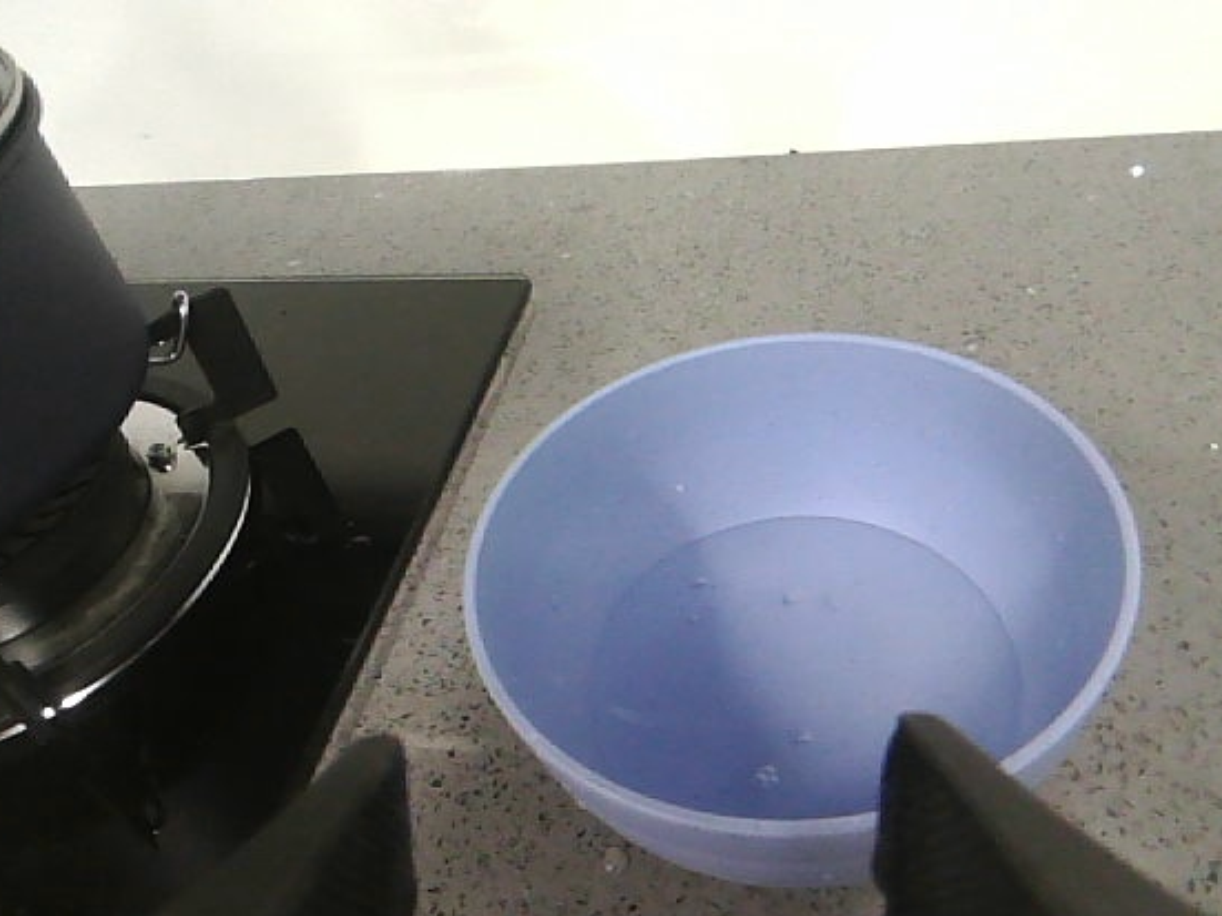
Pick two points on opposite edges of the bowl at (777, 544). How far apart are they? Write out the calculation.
Physical size ≈ 14.4 cm
Opposite edges: (534, 751), (1078, 433)
Size in the image = sqrt((1078 - 534)^2 + (751 - 433)^2) = 630 px
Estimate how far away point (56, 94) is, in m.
0.56
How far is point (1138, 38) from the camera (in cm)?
45.6
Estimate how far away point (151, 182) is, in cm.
59.0
